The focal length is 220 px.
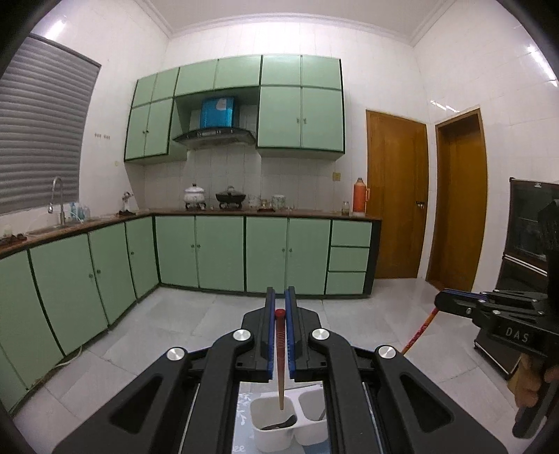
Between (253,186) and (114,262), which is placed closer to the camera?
(114,262)

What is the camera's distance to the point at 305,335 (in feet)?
0.27

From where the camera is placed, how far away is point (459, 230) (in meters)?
1.86

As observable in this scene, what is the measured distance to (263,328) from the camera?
0.09 metres

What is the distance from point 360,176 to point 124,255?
244.7 centimetres

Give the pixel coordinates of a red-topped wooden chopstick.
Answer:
(280,349)

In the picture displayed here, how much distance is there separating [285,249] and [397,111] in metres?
2.17

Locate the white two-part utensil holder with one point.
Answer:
(276, 437)

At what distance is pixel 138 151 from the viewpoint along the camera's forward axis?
5.929ft

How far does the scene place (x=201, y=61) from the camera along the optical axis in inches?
62.11

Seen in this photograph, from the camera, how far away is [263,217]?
70.62 inches

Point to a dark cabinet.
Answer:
[528, 244]

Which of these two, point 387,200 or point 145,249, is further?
point 387,200

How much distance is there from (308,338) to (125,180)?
2.65 meters

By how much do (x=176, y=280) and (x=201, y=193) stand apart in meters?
0.91

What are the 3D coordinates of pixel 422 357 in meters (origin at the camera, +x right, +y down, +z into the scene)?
(0.950, 0.798, 1.024)

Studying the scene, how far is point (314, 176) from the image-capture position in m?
2.23

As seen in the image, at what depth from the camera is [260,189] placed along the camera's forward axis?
2.28m

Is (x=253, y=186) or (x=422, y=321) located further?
(x=253, y=186)

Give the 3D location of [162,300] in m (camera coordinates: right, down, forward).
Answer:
(-1.084, 0.582, 1.722)
